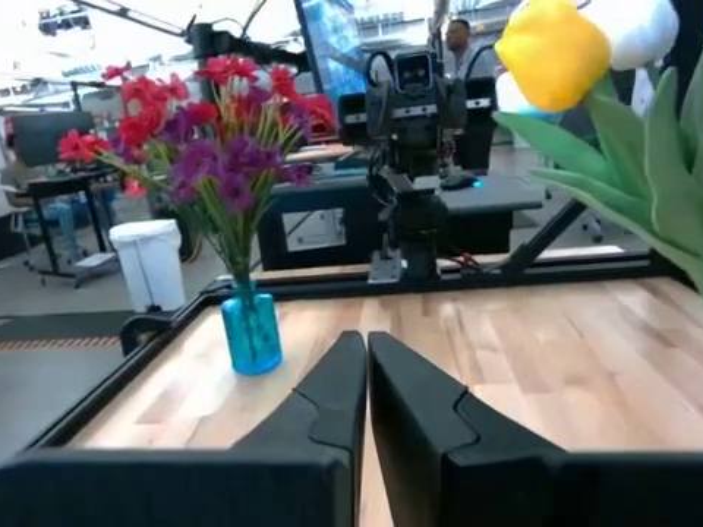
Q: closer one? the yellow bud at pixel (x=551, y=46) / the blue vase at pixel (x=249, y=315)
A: yellow bud
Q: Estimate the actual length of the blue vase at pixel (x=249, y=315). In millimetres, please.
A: 110
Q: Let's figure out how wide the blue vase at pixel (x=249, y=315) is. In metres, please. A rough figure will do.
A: 0.06
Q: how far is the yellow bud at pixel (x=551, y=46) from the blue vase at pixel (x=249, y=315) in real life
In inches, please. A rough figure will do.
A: 17
